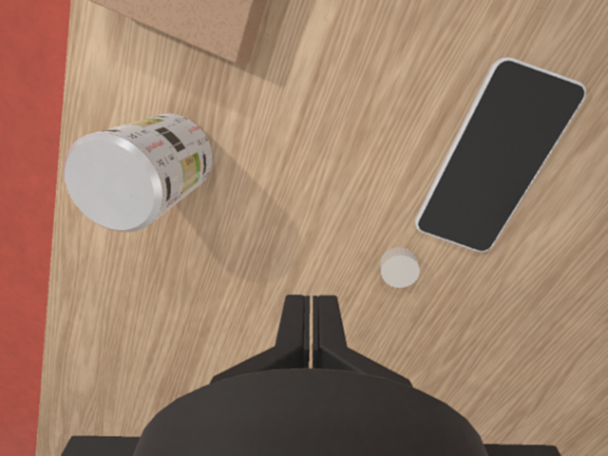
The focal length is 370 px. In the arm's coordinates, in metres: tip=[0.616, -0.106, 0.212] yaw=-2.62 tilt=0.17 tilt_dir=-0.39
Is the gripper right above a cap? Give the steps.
Cap: pixel (399, 267)
Where the gripper would land: (337, 162)
Gap right in the image ~ 0.065 m
Gap up in the image ~ -0.098 m
Image right, in the arm's axes = (cos(yaw), sin(yaw)) = (cos(-2.62), sin(-2.62)) = (-0.867, -0.498)
Image up, in the arm's axes = (-sin(yaw), cos(yaw)) = (0.498, -0.867)
Move = gap right * image right + gap up * image up = 0.065 * (-0.867, -0.498) + (-0.098) * (0.498, -0.867) = (-0.105, 0.053) m
Goal = tip + move = (0.616, -0.106) + (-0.105, 0.053) = (0.511, -0.053) m
Length of the move = sqrt((-0.105)**2 + 0.053**2) = 0.118 m
Lined up (within 0.02 m)? 0.118 >= 0.02, so no
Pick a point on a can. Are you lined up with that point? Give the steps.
Can: pixel (137, 170)
Where the gripper would land: (337, 162)
Gap right in the image ~ -0.132 m
Gap up in the image ~ 0.018 m, ignoring height (the point only appears below the landing spot because of the viewpoint)
Image right, in the arm's axes = (cos(yaw), sin(yaw)) = (cos(-2.62), sin(-2.62)) = (-0.867, -0.498)
Image up, in the arm's axes = (-sin(yaw), cos(yaw)) = (0.498, -0.867)
Move = gap right * image right + gap up * image up = -0.132 * (-0.867, -0.498) + 0.018 * (0.498, -0.867) = (0.123, 0.050) m
Goal = tip + move = (0.616, -0.106) + (0.123, 0.050) = (0.739, -0.056) m
Length of the move = sqrt(0.123**2 + 0.050**2) = 0.133 m
Lined up (within 0.02 m)? 0.133 >= 0.02, so no
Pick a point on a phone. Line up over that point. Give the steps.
Phone: pixel (498, 153)
Where the gripper would land: (337, 162)
Gap right in the image ~ 0.137 m
Gap up in the image ~ 0.014 m
Image right, in the arm's axes = (cos(yaw), sin(yaw)) = (cos(-2.62), sin(-2.62)) = (-0.867, -0.498)
Image up, in the arm's axes = (-sin(yaw), cos(yaw)) = (0.498, -0.867)
Move = gap right * image right + gap up * image up = 0.137 * (-0.867, -0.498) + 0.014 * (0.498, -0.867) = (-0.112, -0.080) m
Goal = tip + move = (0.616, -0.106) + (-0.112, -0.080) = (0.504, -0.186) m
Length of the move = sqrt((-0.112)**2 + (-0.080)**2) = 0.138 m
Lined up before moving (within 0.02 m)? 0.138 >= 0.02, so no
